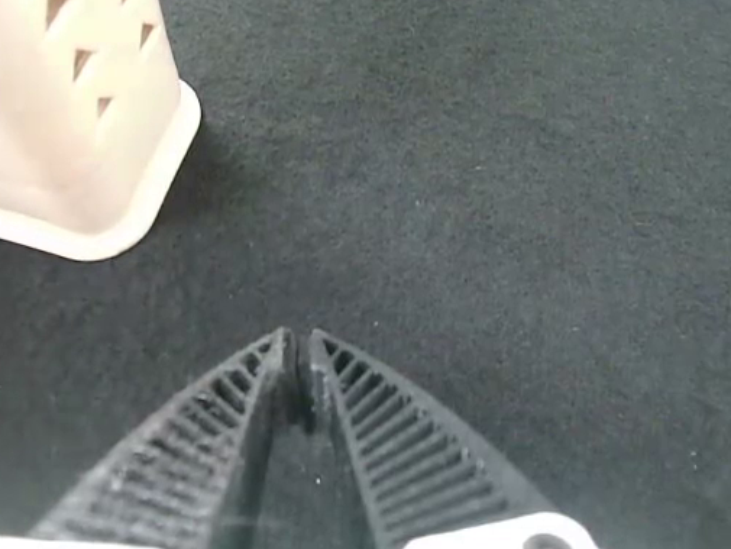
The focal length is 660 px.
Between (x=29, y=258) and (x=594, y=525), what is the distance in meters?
0.162

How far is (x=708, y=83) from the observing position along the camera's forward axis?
0.718 ft

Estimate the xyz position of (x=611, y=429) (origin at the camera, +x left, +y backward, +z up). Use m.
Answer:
(-0.062, -0.170, -0.039)

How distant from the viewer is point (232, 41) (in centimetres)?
21.7

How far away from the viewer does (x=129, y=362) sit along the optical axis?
17.1 cm

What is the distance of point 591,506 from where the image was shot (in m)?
0.163

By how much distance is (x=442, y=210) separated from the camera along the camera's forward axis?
194mm

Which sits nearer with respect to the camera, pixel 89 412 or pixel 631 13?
pixel 89 412

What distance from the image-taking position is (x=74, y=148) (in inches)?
5.86

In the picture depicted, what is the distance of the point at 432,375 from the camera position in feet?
0.569

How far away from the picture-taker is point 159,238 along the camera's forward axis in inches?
7.31

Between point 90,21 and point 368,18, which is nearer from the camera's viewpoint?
point 90,21

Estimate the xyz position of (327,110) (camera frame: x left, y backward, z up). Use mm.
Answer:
(12, -207, 52)

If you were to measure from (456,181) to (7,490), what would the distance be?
0.144 meters

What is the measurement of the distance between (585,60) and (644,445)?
12.5 centimetres

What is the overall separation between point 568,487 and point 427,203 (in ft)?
0.276

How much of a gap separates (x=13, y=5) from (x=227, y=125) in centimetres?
8.9

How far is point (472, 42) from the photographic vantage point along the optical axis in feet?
0.728

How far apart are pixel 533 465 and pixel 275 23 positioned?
161 millimetres

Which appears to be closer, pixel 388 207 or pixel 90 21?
pixel 90 21

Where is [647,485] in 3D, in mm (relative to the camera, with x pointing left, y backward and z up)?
(-68, -165, -51)
